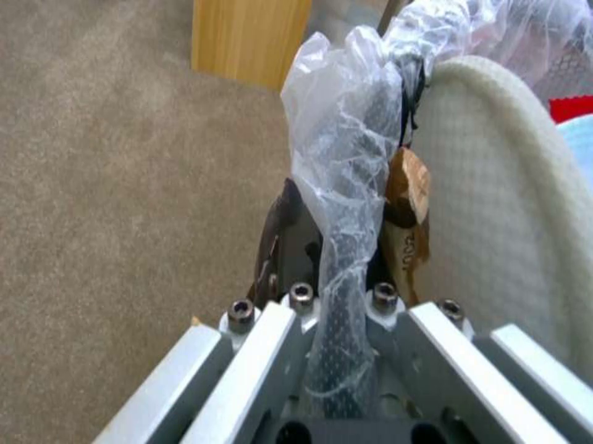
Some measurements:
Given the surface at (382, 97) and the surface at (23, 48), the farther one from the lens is the surface at (23, 48).
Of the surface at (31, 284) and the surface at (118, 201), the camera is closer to the surface at (31, 284).
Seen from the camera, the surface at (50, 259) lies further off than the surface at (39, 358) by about 54mm.
